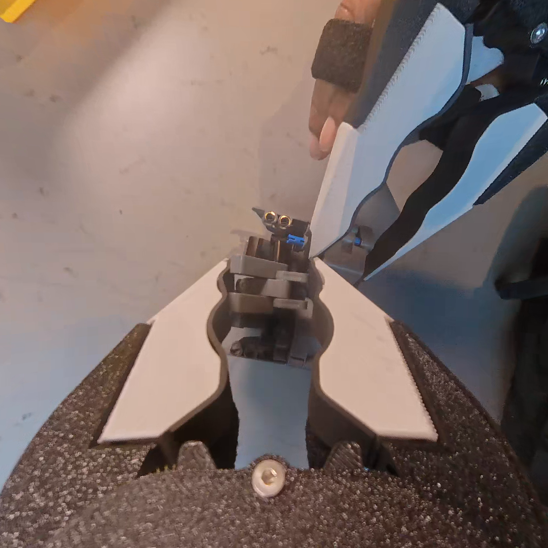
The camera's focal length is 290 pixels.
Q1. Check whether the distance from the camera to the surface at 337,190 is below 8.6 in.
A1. Yes.

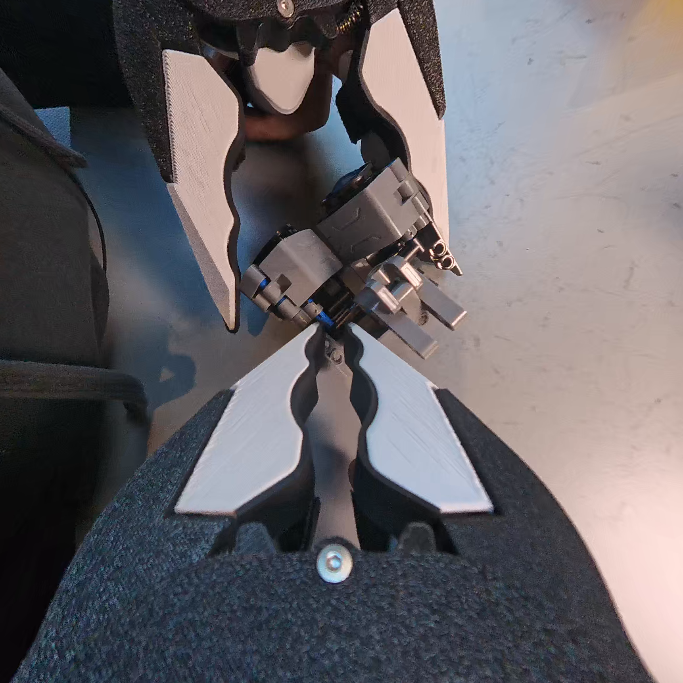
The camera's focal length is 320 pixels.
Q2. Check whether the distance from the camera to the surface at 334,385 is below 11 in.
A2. Yes.

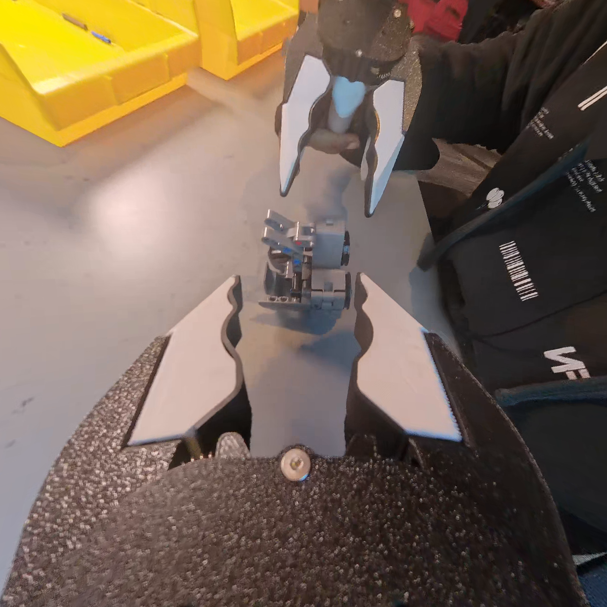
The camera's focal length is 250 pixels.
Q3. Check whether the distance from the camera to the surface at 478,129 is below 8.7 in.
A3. No.

